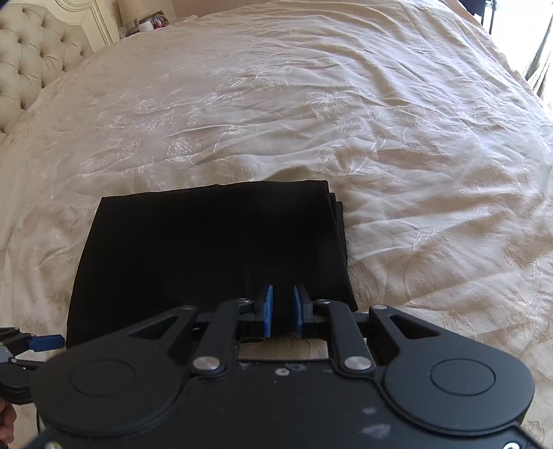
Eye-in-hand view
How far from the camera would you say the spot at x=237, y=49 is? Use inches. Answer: 21.3 inches
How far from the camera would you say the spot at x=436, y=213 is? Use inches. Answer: 9.1 inches
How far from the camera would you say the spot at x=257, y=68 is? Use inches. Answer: 17.7 inches
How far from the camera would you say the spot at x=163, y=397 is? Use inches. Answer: 1.6 inches
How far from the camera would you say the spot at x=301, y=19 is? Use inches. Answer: 25.1 inches
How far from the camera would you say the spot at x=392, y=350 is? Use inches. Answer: 2.4 inches
